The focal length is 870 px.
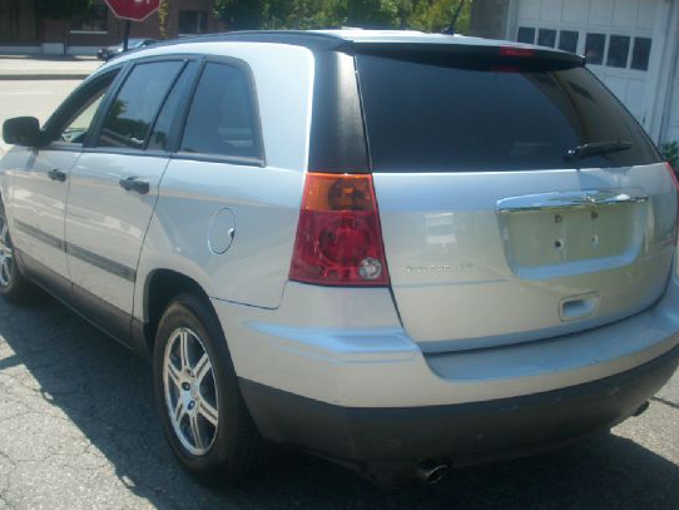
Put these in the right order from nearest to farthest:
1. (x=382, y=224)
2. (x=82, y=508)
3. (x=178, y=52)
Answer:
(x=382, y=224), (x=82, y=508), (x=178, y=52)

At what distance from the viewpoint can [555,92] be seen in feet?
11.2

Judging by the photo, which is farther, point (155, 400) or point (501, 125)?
point (155, 400)

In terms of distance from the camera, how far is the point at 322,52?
3124 millimetres

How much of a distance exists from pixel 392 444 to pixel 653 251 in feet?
4.49

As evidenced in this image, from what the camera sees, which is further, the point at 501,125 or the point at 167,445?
the point at 167,445

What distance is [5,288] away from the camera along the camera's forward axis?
5.75 m

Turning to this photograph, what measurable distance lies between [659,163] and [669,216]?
0.82ft

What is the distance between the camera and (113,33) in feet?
151

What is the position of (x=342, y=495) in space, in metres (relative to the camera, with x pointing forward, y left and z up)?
(3.49, -0.01, -0.97)

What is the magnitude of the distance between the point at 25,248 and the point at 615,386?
360cm

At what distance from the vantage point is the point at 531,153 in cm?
314

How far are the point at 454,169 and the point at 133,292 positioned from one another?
1664 millimetres

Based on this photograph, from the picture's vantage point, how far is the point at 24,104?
19.3m

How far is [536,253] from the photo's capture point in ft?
9.84

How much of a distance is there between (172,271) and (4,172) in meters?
2.51

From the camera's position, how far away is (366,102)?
298 centimetres

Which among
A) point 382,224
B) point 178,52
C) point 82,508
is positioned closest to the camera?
point 382,224

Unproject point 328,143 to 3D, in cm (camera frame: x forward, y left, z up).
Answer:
(289, 4, 37)

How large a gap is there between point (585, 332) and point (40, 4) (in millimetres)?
41600

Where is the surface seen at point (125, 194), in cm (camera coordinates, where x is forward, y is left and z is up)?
(391, 96, 27)

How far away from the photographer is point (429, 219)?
2816mm
